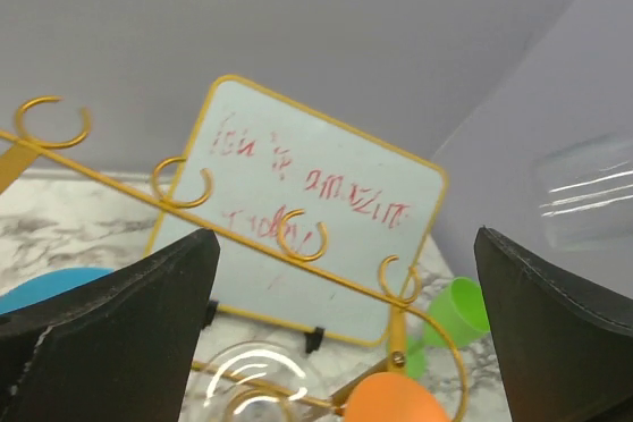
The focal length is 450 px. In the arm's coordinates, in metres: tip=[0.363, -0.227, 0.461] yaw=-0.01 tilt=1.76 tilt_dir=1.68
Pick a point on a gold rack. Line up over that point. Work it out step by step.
Gold rack: pixel (26, 149)
Spot straight below the gripper: (232, 375)
Offset right in the image ~ -0.132 m
Offset up in the image ~ 0.082 m
Image right, in the arm's axes = (cos(yaw), sin(yaw)) = (cos(-0.01), sin(-0.01)) = (1.000, -0.010)
Image up, in the arm's axes = (-sin(yaw), cos(yaw)) = (0.010, 1.000)
Move = offset right * image right + offset up * image up = -0.132 * (1.000, -0.010) + 0.082 * (0.010, 1.000) = (-0.131, 0.083) m
New position = tip + move = (0.363, -0.227) + (-0.131, 0.083) = (0.232, -0.144) m
Length of the move = sqrt((-0.131)**2 + 0.083**2) = 0.155 m
Lined up to begin with (within 0.02 m)? 0.155 >= 0.02, so no
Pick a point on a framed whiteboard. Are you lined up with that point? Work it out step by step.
Framed whiteboard: pixel (278, 157)
Spot straight below the gripper: (232, 375)
Offset right in the image ~ 0.024 m
Offset up in the image ~ 0.359 m
Image right, in the arm's axes = (cos(yaw), sin(yaw)) = (cos(-0.01), sin(-0.01)) = (1.000, -0.010)
Image up, in the arm's axes = (-sin(yaw), cos(yaw)) = (0.010, 1.000)
Move = offset right * image right + offset up * image up = 0.024 * (1.000, -0.010) + 0.359 * (0.010, 1.000) = (0.028, 0.359) m
New position = tip + move = (0.363, -0.227) + (0.028, 0.359) = (0.391, 0.132) m
Length of the move = sqrt(0.028**2 + 0.359**2) = 0.360 m
Lined up (within 0.02 m)? 0.360 >= 0.02, so no
